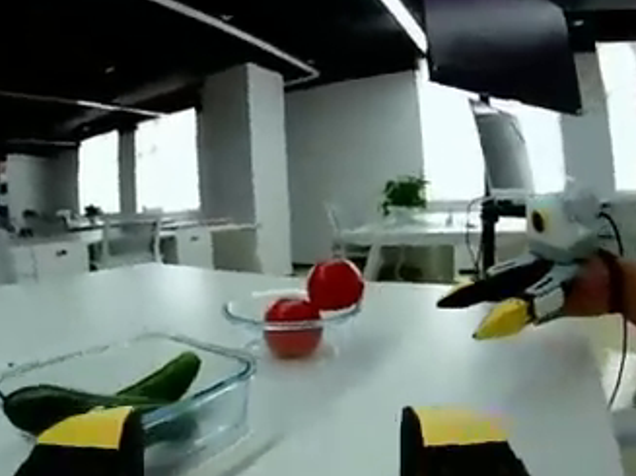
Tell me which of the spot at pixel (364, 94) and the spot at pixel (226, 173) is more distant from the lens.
the spot at pixel (364, 94)

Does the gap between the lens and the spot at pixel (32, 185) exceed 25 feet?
no

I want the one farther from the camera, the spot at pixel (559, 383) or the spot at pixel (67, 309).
the spot at pixel (67, 309)

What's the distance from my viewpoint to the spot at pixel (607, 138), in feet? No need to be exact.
12 feet

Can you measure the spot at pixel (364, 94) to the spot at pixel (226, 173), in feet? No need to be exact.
7 feet

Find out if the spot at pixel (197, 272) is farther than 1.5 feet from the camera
yes

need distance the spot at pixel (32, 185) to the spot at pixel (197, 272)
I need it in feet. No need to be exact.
21 feet

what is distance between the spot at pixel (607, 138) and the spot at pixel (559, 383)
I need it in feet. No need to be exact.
15 feet

